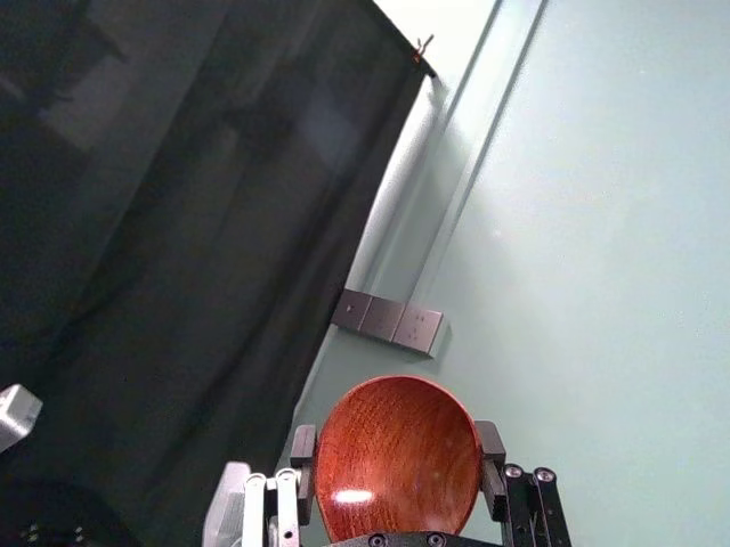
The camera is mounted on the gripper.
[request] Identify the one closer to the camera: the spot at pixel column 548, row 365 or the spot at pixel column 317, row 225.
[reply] The spot at pixel column 548, row 365.
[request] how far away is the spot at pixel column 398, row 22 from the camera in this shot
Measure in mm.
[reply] About 1140 millimetres.
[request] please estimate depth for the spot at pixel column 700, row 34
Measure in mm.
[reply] About 900 millimetres.
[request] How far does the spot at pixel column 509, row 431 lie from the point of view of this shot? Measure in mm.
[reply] About 763 millimetres.
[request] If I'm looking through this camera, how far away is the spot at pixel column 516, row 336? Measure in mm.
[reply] About 830 millimetres.
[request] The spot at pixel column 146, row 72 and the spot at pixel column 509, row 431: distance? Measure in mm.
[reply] About 853 millimetres.
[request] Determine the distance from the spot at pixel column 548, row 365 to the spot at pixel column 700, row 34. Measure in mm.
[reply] About 745 millimetres.
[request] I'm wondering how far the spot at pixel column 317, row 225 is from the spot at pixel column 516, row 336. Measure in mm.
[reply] About 480 millimetres.
